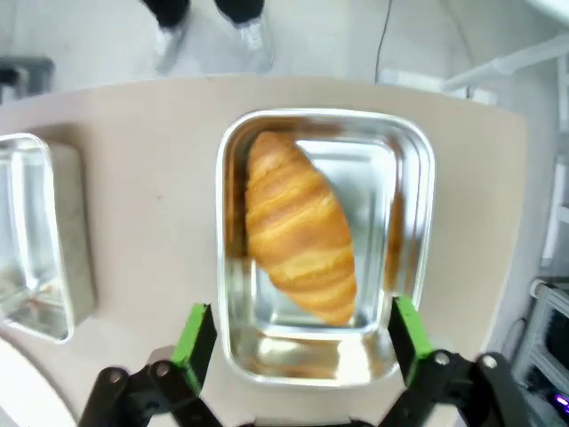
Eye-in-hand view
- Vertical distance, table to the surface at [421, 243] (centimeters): 6
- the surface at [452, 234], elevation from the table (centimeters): 0
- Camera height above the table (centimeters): 24
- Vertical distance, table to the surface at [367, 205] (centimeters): 0
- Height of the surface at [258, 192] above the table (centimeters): 3
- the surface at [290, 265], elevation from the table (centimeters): 5
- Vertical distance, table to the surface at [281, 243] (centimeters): 5
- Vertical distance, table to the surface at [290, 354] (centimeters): 3
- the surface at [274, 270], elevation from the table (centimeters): 4
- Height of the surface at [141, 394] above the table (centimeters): 16
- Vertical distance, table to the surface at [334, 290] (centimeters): 4
